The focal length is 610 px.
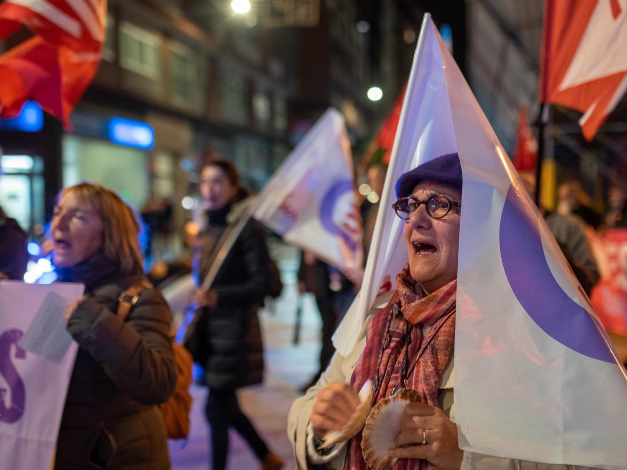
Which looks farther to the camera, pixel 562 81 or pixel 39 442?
pixel 562 81

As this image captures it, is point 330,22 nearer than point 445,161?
No

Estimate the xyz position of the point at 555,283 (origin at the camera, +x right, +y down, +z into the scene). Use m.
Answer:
(0.54, 0.11, 1.35)

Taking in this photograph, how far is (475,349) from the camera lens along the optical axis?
1332 millimetres

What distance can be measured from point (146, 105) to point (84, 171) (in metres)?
3.99

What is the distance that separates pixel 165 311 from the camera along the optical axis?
244cm

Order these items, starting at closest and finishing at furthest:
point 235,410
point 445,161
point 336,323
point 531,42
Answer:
point 445,161
point 235,410
point 336,323
point 531,42

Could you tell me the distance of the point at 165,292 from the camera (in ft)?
23.7

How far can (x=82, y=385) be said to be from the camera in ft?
7.43

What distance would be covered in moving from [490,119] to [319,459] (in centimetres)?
2933

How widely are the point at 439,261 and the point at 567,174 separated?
62.9ft

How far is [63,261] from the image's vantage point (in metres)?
2.37

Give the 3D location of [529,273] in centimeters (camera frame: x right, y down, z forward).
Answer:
(49, 9, 136)

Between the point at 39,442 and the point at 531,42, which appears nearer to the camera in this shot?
the point at 39,442

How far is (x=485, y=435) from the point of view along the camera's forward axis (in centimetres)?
130

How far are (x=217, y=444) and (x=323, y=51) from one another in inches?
1419

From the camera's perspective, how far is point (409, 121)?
1.88 m

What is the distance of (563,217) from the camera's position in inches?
163

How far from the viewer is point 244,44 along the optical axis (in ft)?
96.9

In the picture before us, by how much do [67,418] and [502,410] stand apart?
164cm

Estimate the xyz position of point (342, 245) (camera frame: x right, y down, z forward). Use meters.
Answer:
(0.22, 0.08, 4.57)

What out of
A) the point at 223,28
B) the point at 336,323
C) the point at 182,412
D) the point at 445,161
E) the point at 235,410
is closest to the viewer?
the point at 445,161

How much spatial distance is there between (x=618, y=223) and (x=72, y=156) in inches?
592
